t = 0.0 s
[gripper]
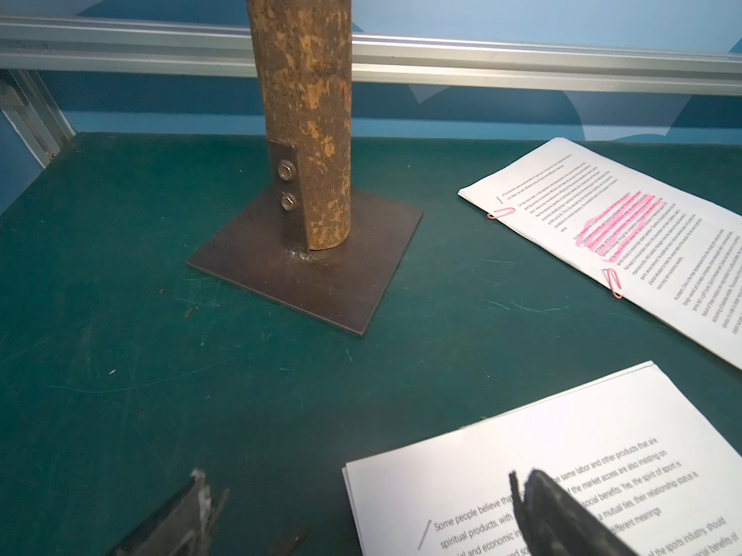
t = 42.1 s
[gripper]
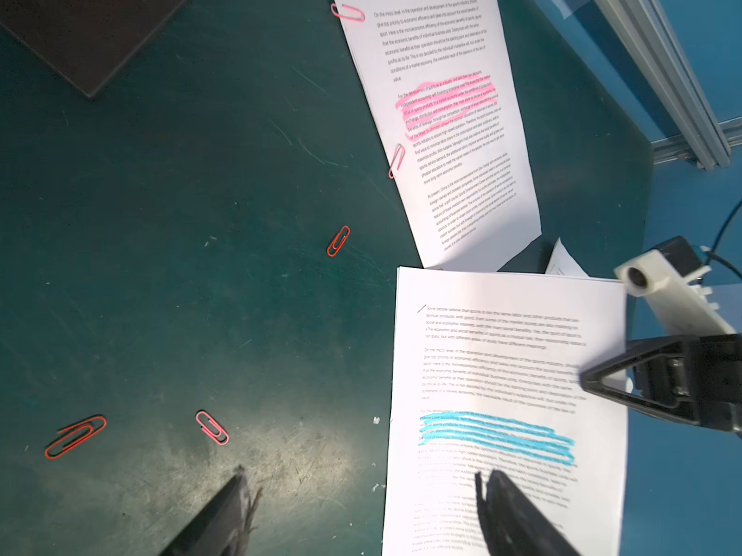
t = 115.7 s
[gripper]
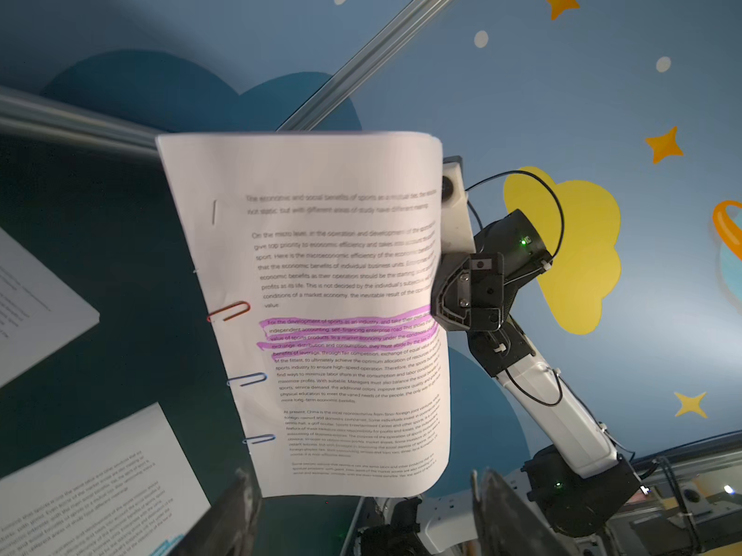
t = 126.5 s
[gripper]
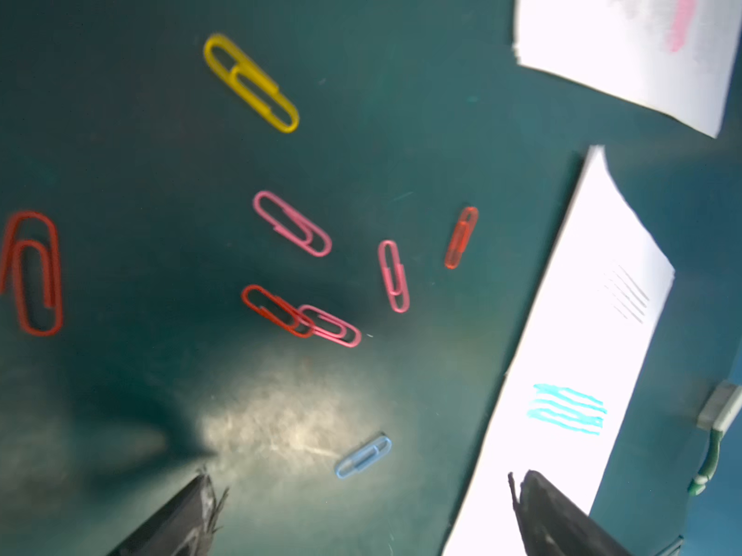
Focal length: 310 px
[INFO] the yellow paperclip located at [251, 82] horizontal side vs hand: Left
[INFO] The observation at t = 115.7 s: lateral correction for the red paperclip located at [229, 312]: Left
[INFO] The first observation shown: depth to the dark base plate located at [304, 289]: 0.214m
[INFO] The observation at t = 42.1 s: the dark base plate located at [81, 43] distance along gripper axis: 0.135m
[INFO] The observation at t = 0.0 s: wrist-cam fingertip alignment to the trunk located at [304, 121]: Left: 0.034m, up: 0.094m
